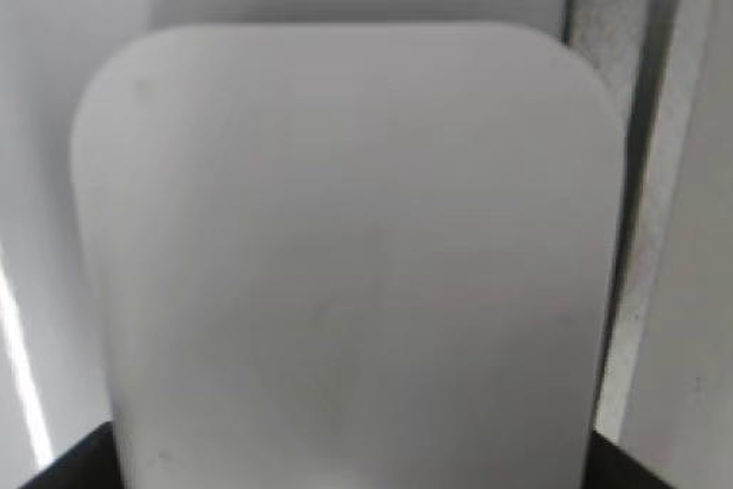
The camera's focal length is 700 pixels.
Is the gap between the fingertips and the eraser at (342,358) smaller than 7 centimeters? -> yes
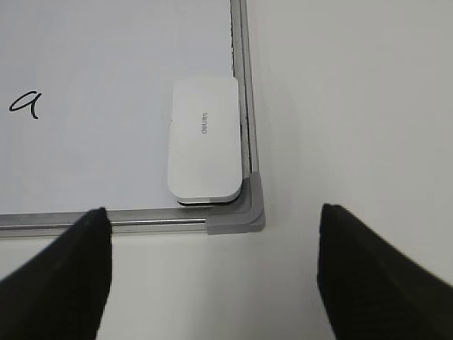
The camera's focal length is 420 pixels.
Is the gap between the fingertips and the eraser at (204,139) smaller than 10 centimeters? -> no
